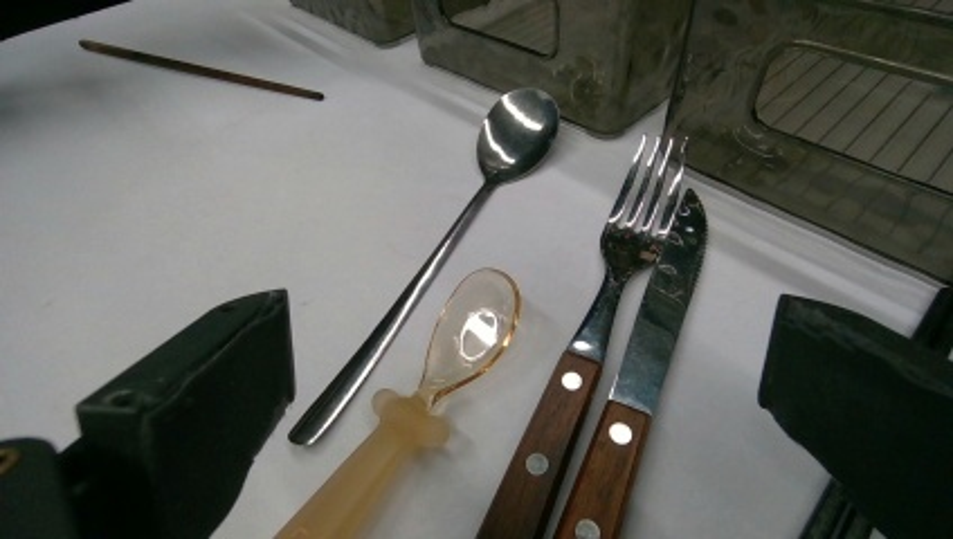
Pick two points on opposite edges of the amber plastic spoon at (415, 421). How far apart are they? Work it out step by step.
True size ≈ 2.5 cm
Opposite edges: (375, 394), (444, 441)
Apparent size = sqrt((444 - 375)^2 + (441 - 394)^2) = 83 px
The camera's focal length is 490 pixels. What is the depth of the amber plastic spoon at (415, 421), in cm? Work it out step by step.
Depth = focal length * true size / apparent size = 490 * 2.5 / 83 = 14.8 cm
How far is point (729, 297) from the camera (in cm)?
16.7
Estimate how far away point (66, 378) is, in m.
0.18
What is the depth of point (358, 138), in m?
0.26
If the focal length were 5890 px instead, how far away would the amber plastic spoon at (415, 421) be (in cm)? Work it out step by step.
Depth = focal length * true size / apparent size = 5890 * 2.5 / 83 = 177.4 cm
